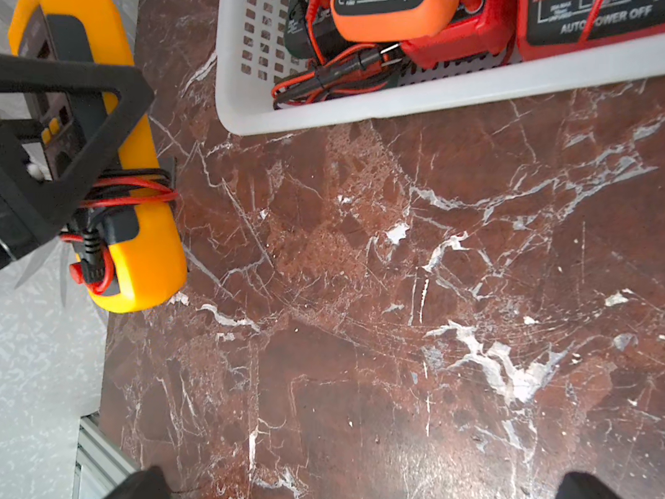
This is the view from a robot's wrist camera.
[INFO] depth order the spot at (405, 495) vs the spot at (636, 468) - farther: The spot at (405, 495)
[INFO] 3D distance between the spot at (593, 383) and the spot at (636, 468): 0.045 meters
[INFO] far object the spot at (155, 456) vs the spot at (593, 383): The spot at (155, 456)
